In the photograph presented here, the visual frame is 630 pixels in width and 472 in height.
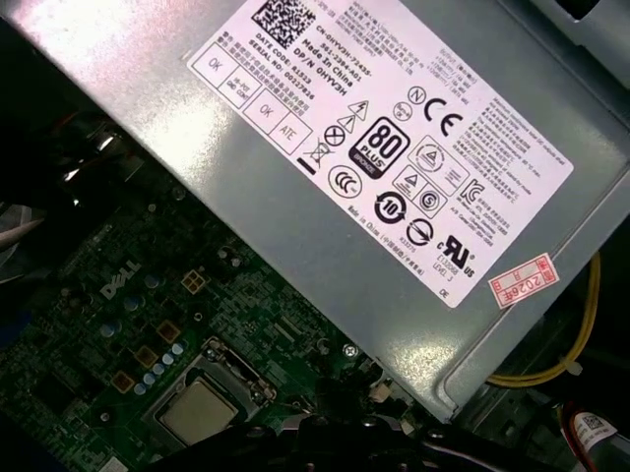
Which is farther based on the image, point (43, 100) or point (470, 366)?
point (43, 100)

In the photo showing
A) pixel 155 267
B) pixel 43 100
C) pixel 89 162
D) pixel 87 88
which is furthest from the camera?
pixel 155 267

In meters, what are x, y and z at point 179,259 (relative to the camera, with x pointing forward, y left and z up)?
(0.219, 0.075, -0.010)

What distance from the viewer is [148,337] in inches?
8.55

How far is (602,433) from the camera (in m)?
0.169

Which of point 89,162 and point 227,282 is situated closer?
point 89,162

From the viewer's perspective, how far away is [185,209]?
22.1cm

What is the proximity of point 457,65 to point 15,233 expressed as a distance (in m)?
0.161

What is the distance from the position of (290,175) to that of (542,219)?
5.6 cm

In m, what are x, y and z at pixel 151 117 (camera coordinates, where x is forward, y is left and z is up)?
(0.081, 0.034, 0.026)

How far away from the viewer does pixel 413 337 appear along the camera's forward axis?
83 mm

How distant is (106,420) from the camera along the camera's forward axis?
8.45 inches

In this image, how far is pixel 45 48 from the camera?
80 mm

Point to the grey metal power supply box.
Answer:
(413,147)

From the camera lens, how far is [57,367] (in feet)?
0.703

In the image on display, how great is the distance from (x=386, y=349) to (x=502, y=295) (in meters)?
0.028

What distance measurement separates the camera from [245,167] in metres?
0.082
